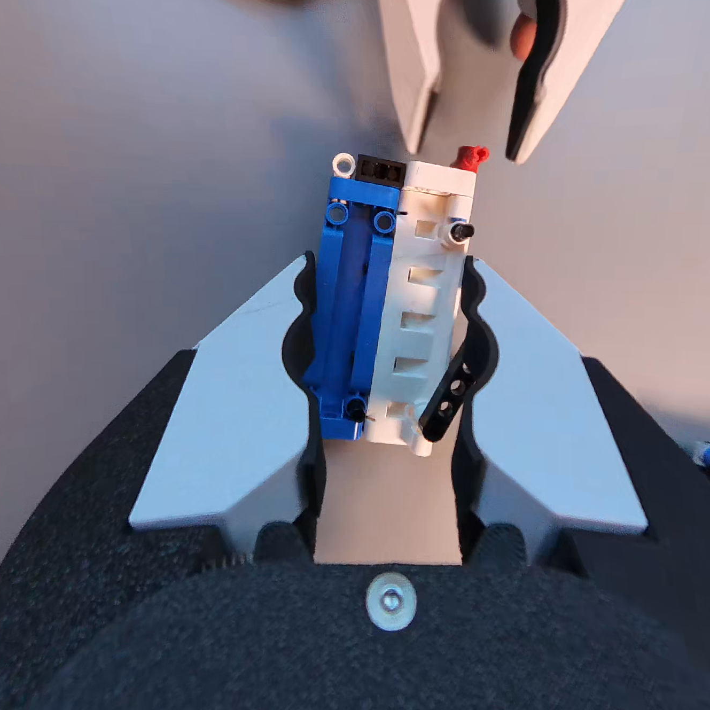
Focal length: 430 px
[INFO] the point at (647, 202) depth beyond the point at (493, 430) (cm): 8
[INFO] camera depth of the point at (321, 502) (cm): 16
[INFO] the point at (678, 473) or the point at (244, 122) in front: point at (678, 473)
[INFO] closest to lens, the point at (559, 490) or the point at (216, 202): point at (559, 490)
